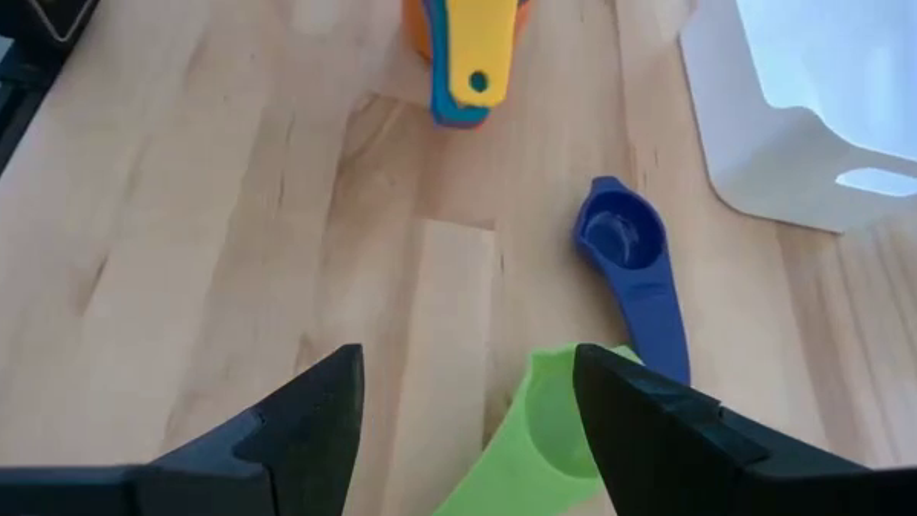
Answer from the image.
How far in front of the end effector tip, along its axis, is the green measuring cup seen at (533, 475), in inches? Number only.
2.9

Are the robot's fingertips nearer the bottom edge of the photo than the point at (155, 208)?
yes

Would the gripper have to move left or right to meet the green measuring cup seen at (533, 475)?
right

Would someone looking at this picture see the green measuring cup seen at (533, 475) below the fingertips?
yes

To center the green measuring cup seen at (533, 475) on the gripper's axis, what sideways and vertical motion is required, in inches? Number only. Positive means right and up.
(1.3, -3.9)

